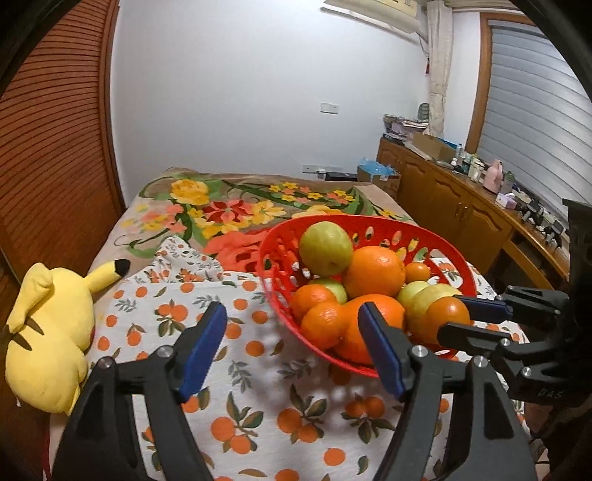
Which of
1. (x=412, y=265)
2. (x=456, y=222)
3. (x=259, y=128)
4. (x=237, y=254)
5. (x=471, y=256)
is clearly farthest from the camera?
(x=259, y=128)

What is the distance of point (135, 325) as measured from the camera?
0.739ft

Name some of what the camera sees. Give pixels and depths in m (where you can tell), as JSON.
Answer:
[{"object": "flowered bedspread", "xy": [229, 211], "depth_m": 0.998}, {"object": "yellow plush toy", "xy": [47, 332]}]

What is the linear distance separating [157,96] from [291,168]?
4.774 ft

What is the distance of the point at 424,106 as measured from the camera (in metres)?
1.71

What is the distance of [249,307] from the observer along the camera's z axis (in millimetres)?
281

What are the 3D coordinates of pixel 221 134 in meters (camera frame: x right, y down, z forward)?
(-0.632, -0.975, 1.751)

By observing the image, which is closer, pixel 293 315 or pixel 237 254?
pixel 293 315

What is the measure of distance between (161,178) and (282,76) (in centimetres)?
131.9

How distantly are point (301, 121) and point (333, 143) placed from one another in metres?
0.38

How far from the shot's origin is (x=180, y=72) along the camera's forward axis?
1.28m

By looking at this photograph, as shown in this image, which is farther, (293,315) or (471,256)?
(471,256)

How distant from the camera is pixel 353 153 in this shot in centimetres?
210.7

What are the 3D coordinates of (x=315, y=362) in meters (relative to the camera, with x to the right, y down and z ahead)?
(0.024, 0.130, 0.227)

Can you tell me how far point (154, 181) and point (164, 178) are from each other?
5.8cm

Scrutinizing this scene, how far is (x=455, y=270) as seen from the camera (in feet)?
1.24

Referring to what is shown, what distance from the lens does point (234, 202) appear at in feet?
3.50

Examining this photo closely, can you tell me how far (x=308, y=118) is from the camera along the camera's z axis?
1.81 metres
